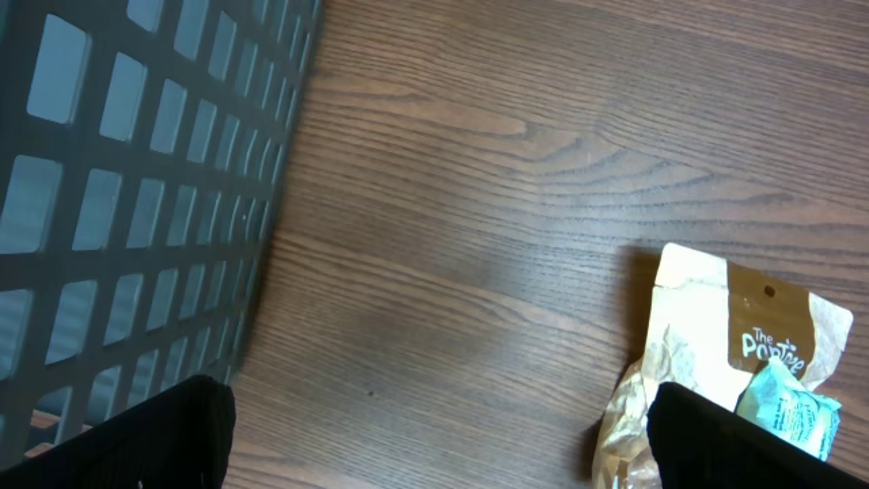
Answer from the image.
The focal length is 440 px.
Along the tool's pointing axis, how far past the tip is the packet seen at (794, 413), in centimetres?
Estimated 10.2 centimetres.

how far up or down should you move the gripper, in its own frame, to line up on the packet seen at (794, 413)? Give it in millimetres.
Move the gripper 113 millimetres down.

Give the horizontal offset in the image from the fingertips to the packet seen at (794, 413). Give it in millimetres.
That's 195 millimetres to the right.

